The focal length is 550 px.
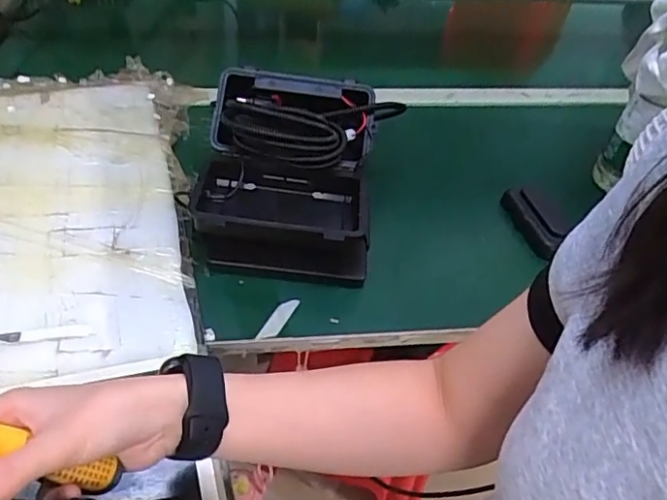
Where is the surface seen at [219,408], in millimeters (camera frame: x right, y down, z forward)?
(-69, 96, 329)

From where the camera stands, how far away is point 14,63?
1.05m

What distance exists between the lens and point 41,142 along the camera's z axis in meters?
0.62

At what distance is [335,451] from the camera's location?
14.49 inches

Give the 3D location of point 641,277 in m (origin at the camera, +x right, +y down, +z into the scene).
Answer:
(0.129, 0.012, 0.241)

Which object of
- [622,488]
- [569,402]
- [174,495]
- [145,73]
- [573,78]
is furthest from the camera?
[573,78]

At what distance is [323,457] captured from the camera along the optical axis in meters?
0.37

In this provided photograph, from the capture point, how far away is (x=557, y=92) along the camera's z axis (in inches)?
32.70

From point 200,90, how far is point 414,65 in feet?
1.84

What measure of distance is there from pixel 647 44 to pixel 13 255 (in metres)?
0.68

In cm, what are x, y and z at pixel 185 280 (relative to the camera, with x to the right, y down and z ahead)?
(-14.2, 2.9, 52.3)

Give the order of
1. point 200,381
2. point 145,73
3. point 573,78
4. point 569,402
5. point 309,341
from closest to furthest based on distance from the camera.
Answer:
point 569,402 < point 200,381 < point 309,341 < point 145,73 < point 573,78

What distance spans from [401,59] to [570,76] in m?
0.51

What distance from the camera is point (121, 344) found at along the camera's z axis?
0.46 m

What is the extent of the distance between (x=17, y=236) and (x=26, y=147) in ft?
0.47

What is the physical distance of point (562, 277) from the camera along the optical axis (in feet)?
1.03

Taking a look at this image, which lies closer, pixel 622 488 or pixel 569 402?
pixel 622 488

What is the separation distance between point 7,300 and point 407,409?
36.0 centimetres

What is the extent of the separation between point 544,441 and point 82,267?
42.2cm

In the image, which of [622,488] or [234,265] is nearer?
[622,488]

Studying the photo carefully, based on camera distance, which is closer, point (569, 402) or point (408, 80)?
point (569, 402)

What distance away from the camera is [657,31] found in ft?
1.92

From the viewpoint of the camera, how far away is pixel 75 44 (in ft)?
3.22
